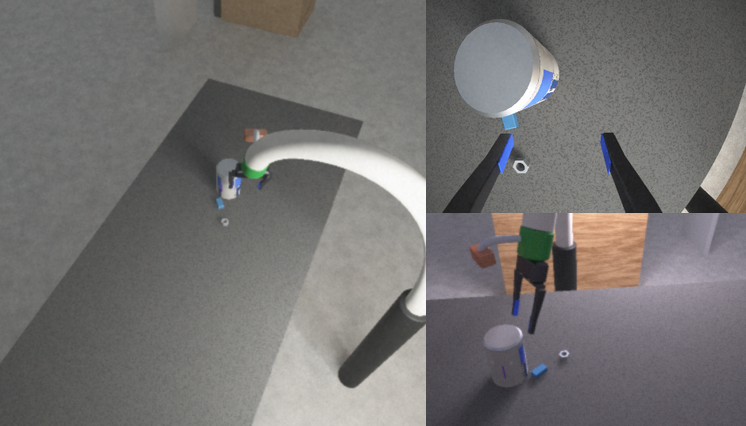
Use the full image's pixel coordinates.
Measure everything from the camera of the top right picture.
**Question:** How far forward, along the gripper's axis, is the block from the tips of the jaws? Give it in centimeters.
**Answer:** 7.3cm

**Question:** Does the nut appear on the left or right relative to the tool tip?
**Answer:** Left

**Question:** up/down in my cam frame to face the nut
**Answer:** Down

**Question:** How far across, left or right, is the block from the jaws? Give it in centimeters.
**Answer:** 6.2cm left

